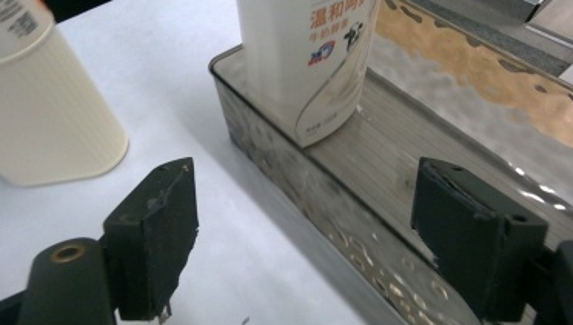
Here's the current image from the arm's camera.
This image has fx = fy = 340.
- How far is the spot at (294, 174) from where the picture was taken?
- 20.1 cm.
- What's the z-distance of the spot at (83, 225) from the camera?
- 23.8 cm.
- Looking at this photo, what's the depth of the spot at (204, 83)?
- 31.3 cm.
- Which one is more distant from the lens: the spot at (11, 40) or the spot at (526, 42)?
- The spot at (526, 42).
